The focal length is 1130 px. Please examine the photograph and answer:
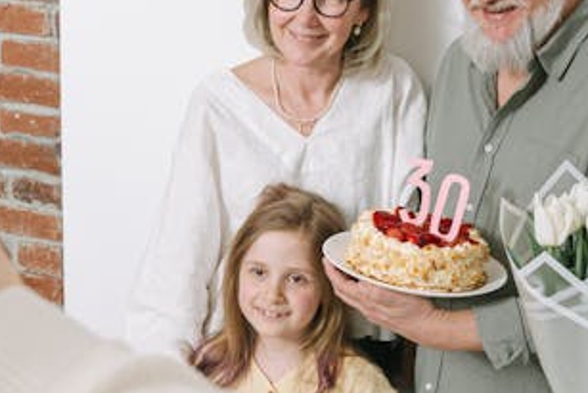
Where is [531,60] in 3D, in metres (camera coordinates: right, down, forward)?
(0.41, -0.24, 1.98)

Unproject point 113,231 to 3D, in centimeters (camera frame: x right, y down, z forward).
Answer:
(-41, 8, 257)

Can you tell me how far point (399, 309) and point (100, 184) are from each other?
2.86ft

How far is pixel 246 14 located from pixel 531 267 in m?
0.77

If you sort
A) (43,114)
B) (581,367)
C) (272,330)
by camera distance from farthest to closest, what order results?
1. (43,114)
2. (272,330)
3. (581,367)

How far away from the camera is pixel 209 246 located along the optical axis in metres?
2.27

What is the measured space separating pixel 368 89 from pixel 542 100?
0.35 metres

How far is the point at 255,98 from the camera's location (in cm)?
221

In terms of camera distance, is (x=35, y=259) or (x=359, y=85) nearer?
(x=359, y=85)

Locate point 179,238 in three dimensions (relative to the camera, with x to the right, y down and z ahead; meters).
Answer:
(-0.23, 0.08, 2.27)

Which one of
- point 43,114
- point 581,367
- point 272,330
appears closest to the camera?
point 581,367

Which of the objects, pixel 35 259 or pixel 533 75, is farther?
pixel 35 259

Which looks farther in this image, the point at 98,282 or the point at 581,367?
the point at 98,282

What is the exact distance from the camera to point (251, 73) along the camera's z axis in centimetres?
224

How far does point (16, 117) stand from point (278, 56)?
737mm

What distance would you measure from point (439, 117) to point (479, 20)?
242 mm

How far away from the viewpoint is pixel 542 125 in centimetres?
199

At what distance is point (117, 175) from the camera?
8.34 feet

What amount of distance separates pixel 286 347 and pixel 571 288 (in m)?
0.66

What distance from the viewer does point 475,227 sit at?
208cm

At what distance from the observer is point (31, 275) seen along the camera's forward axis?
272cm

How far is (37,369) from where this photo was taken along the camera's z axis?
1.86 ft

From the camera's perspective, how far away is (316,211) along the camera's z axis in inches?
85.4
